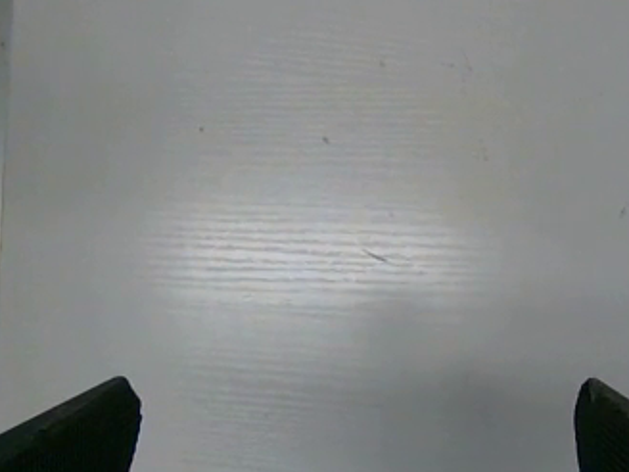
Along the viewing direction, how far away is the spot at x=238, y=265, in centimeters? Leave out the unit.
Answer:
35.2
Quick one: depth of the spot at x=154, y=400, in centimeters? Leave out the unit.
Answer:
35.0
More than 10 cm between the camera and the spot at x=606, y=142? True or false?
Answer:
True
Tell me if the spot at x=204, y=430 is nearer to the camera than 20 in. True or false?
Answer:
True
